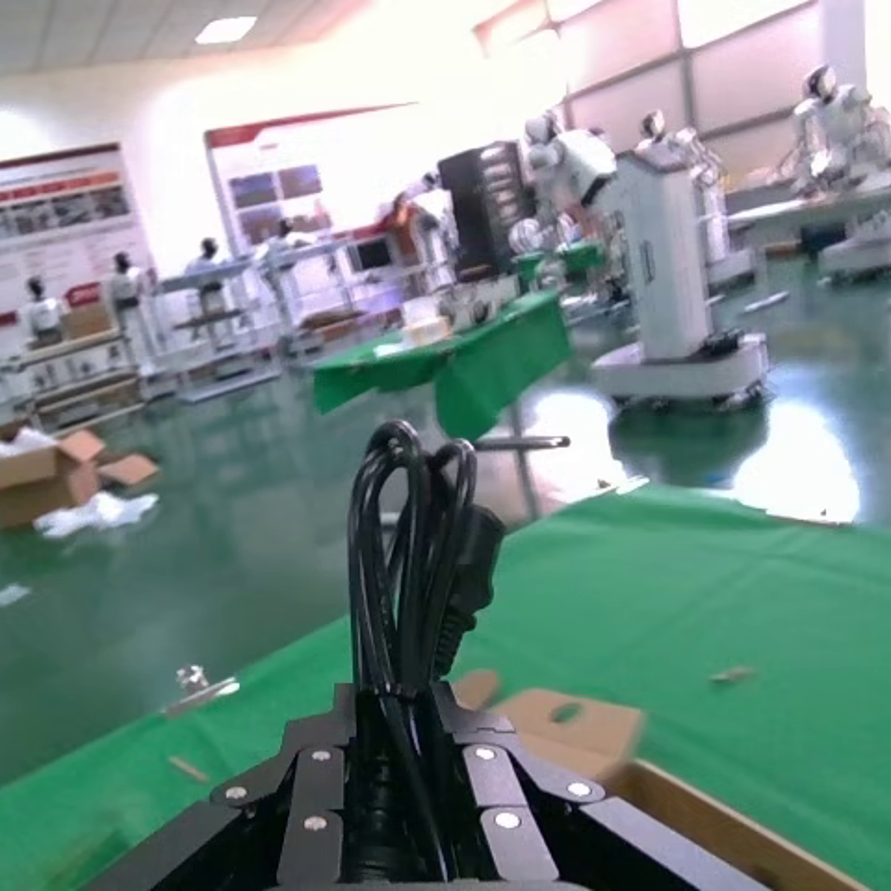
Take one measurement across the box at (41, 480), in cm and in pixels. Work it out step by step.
Real span ≈ 37.3 cm
Endpoints: (33, 449), (50, 510)
Span in pixels = √((50 − 33)² + (510 − 449)²) = 63 px
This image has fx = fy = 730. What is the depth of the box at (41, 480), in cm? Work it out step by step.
Depth = focal length × real span / span in pixels = 730 × 37.3 / 63 = 432.2 cm
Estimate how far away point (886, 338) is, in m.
3.861
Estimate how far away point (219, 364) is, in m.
7.847
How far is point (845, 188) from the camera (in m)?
4.637
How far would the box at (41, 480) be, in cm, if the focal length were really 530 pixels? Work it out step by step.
Depth = focal length × real span / span in pixels = 530 × 37.3 / 63 = 313.8 cm
